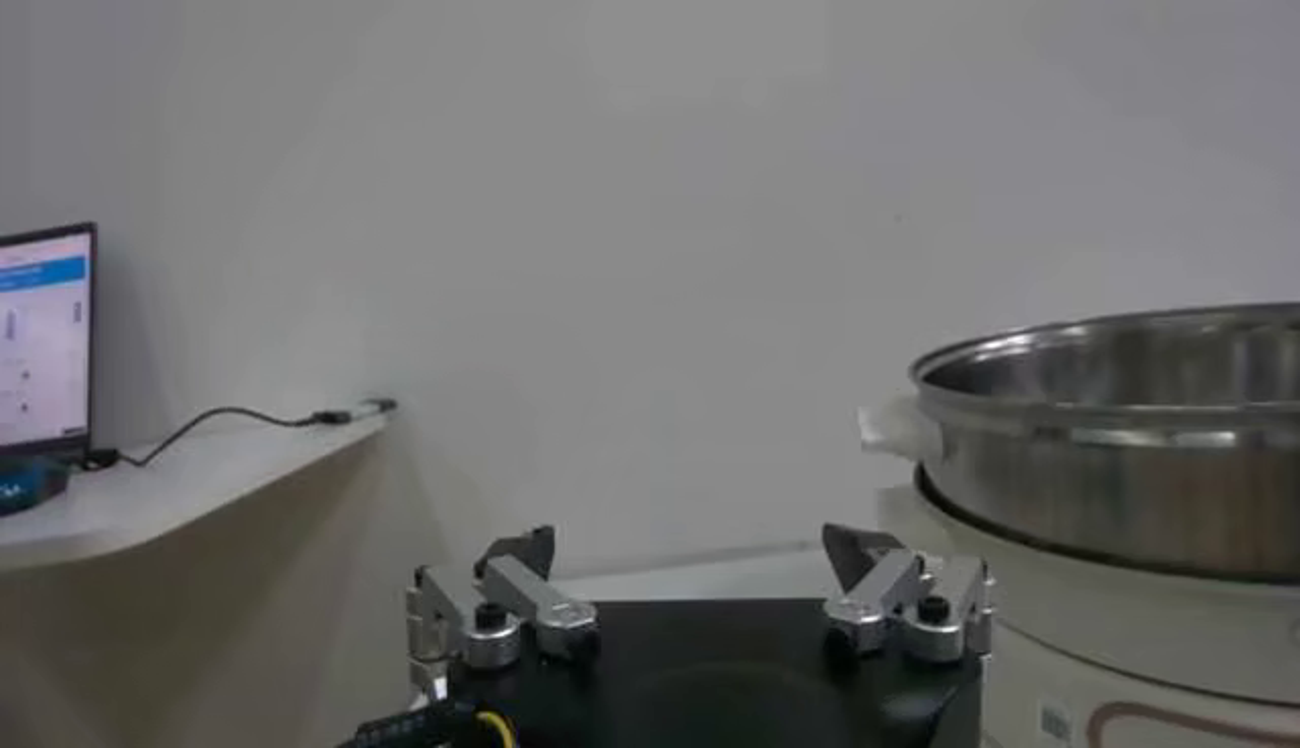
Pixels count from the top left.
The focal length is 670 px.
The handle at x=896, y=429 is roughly 0.045 m across.
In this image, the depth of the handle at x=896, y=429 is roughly 0.396 m.
